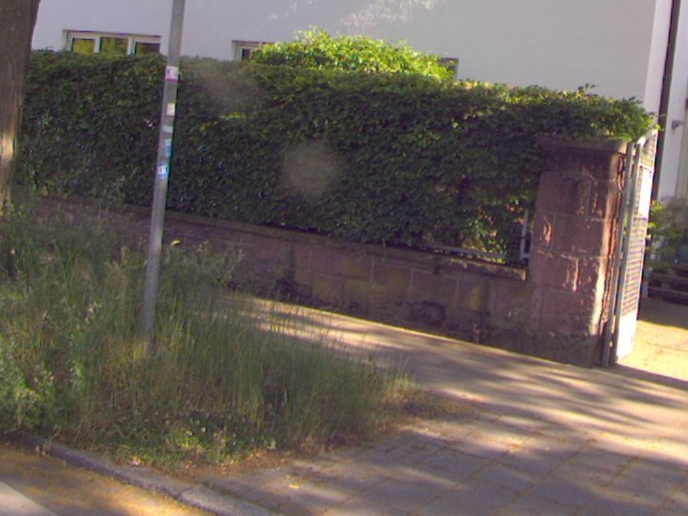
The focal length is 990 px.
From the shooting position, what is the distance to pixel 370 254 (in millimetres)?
8890

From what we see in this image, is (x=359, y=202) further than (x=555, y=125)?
Yes

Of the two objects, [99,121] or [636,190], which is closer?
[636,190]

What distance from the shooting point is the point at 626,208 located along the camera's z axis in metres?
7.82

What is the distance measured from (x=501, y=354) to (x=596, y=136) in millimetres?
1882

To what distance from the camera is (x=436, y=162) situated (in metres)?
8.73

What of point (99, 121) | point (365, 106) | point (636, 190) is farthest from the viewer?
point (99, 121)

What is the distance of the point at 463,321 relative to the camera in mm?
8403

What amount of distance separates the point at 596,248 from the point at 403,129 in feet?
6.61

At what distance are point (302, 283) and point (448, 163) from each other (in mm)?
1800

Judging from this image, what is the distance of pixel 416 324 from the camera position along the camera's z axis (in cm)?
865

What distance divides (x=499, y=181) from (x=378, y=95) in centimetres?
142

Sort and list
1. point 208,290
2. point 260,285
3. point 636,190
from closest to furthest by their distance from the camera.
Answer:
1. point 208,290
2. point 636,190
3. point 260,285

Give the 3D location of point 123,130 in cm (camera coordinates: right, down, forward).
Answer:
(-227, -128, 1038)

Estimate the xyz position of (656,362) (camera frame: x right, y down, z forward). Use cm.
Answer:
(274, 88, 851)

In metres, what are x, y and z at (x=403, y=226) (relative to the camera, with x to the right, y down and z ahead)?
(0.55, -0.28, 8.73)

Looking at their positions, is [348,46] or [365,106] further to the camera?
[348,46]

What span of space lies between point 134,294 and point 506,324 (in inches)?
135

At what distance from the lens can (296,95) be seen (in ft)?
31.3

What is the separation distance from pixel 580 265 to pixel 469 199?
1.49 metres

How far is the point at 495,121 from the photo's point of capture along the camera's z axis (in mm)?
8194

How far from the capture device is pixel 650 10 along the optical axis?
12.4 metres

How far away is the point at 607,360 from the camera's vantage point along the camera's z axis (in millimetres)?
7932
